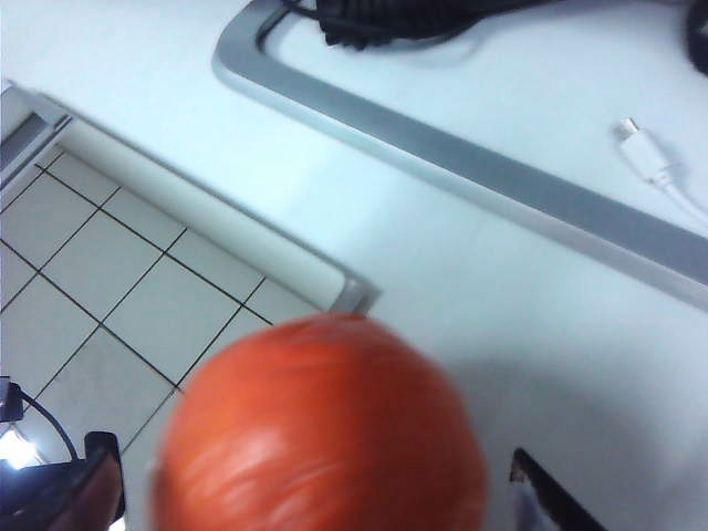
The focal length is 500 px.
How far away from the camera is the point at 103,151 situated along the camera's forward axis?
24.5 cm

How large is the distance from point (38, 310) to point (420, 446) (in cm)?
19.9

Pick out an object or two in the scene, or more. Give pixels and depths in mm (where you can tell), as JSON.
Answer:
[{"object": "blurred orange", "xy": [321, 426]}, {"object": "silver stand", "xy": [465, 155], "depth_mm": 197}]

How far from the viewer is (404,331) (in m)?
0.174

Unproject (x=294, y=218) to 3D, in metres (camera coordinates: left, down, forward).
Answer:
(0.027, -0.019, 0.206)

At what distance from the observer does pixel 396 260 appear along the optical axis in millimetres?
188

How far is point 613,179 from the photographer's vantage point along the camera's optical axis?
0.607ft

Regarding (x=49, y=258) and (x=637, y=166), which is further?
(x=49, y=258)

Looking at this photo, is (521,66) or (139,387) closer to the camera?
(139,387)

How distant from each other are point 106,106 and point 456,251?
200 millimetres

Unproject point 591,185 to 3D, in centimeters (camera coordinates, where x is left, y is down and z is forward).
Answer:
(-8.5, -2.9, 18.6)

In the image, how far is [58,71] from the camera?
28.7cm

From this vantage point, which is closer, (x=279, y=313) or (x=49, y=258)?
(x=279, y=313)

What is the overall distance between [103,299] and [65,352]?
2.4 centimetres

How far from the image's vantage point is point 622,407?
0.150m

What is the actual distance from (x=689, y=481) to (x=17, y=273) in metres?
0.259

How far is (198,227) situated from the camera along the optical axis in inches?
8.34

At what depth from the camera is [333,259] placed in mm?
193
